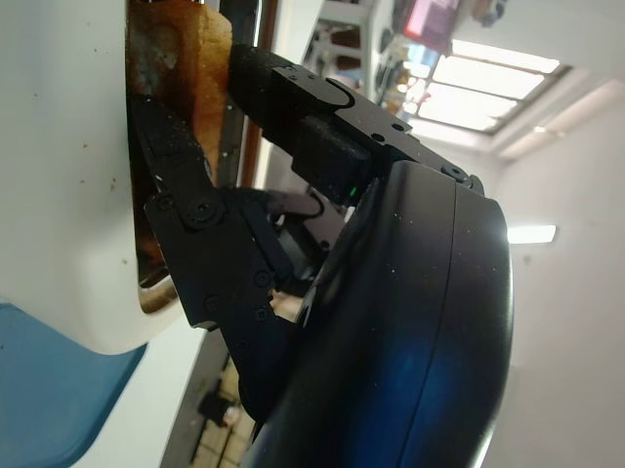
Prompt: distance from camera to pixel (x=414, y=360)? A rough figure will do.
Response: approximately 2 in

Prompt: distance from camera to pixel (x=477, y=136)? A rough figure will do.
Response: approximately 150 in

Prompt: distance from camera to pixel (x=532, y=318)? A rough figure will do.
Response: approximately 107 in

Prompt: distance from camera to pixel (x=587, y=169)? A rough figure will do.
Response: approximately 103 in

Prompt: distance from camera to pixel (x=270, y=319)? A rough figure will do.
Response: approximately 3 in

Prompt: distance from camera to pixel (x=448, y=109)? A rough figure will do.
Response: approximately 142 in

